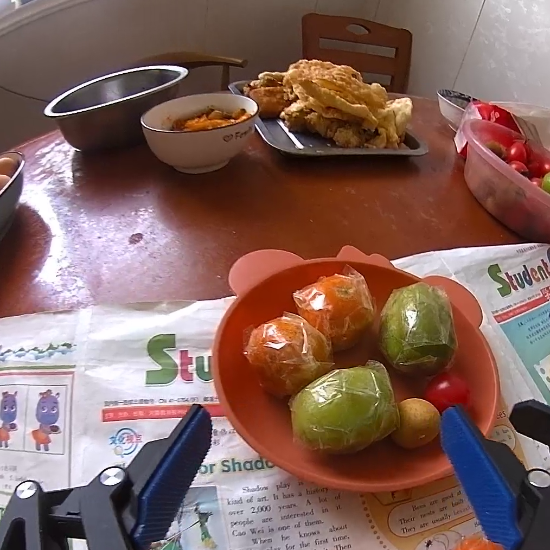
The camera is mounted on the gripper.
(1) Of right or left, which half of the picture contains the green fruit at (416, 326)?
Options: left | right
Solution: right
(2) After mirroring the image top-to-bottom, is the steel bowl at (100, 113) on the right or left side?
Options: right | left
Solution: left
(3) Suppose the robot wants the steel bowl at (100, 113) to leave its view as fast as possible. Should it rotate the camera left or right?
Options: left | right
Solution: right
